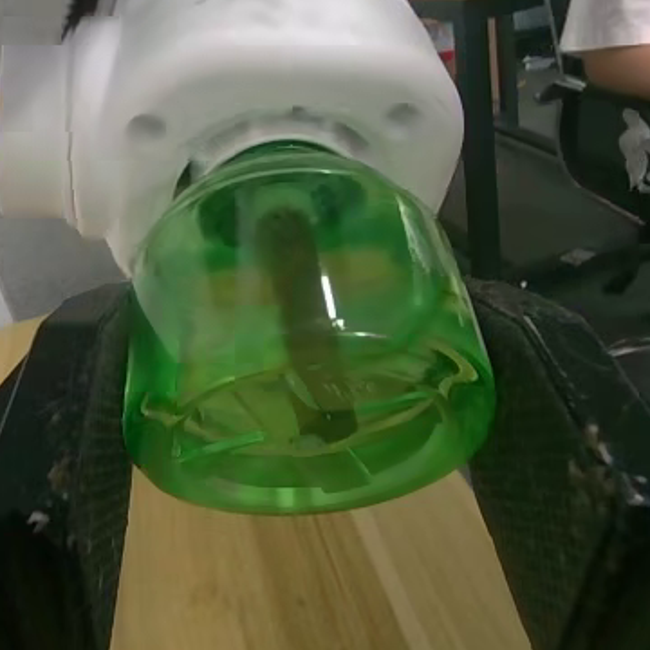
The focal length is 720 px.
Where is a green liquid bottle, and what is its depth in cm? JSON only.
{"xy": [309, 374], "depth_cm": 7.1}
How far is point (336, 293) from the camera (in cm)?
7.3
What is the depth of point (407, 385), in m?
0.073
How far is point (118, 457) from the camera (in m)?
0.076
